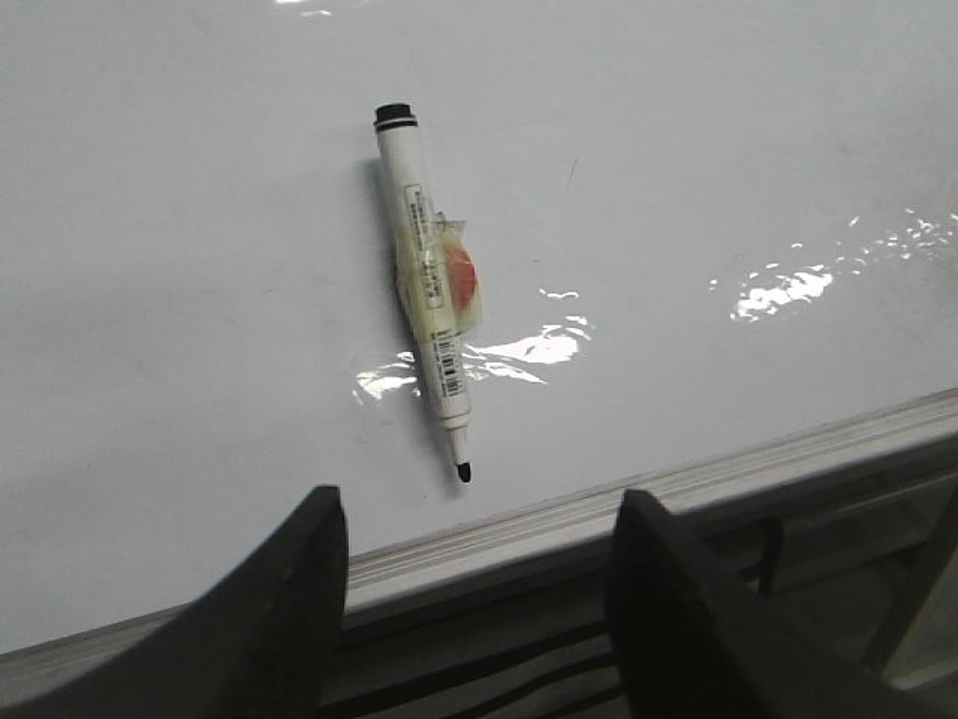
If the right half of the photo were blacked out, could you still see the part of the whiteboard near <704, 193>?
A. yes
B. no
B

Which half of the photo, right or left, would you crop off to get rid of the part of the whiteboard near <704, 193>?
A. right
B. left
A

